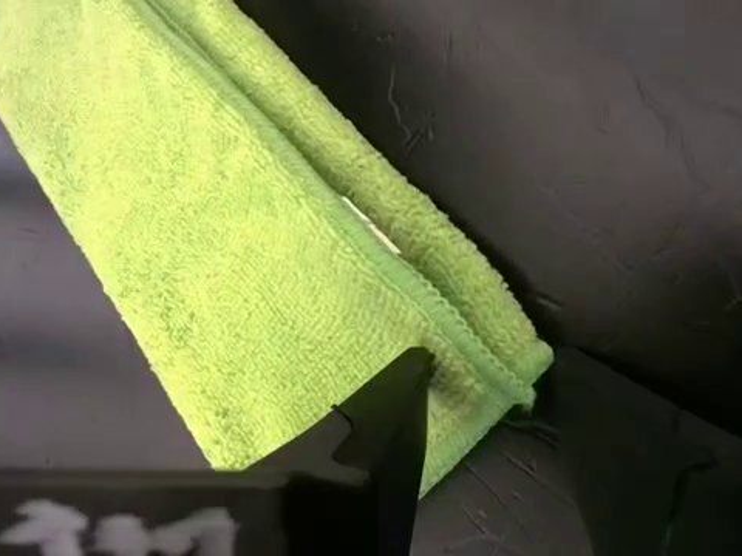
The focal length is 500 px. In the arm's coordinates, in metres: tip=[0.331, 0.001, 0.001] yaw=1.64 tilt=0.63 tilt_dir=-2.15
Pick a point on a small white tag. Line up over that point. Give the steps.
Small white tag: pixel (391, 246)
Spot straight below the gripper: (486, 365)
Offset right in the picture ~ -0.024 m
Offset up in the picture ~ 0.027 m
Picture right, in the arm's axes = (cos(yaw), sin(yaw)) = (cos(1.64), sin(1.64)) = (-0.069, 0.998)
Picture up, in the arm's axes = (-sin(yaw), cos(yaw)) = (-0.998, -0.069)
Move = offset right * picture right + offset up * picture up = -0.024 * (-0.069, 0.998) + 0.027 * (-0.998, -0.069) = (-0.025, -0.026) m
New position = tip + move = (0.331, 0.001) + (-0.025, -0.026) = (0.306, -0.025) m
Distance to move = sqrt((-0.025)**2 + (-0.026)**2) = 0.036 m
Lined up already (within 0.02 m)? 0.036 >= 0.02, so no
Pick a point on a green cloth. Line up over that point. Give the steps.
Green cloth: pixel (195, 155)
Spot straight below the gripper: (486, 365)
Offset right in the picture ~ -0.088 m
Offset up in the picture ~ 0.054 m
Picture right, in the arm's axes = (cos(yaw), sin(yaw)) = (cos(1.64), sin(1.64)) = (-0.069, 0.998)
Picture up, in the arm's axes = (-sin(yaw), cos(yaw)) = (-0.998, -0.069)
Move = offset right * picture right + offset up * picture up = -0.088 * (-0.069, 0.998) + 0.054 * (-0.998, -0.069) = (-0.048, -0.092) m
New position = tip + move = (0.331, 0.001) + (-0.048, -0.092) = (0.283, -0.091) m
Distance to move = sqrt((-0.048)**2 + (-0.092)**2) = 0.104 m
Lined up already (within 0.02 m)? 0.104 >= 0.02, so no
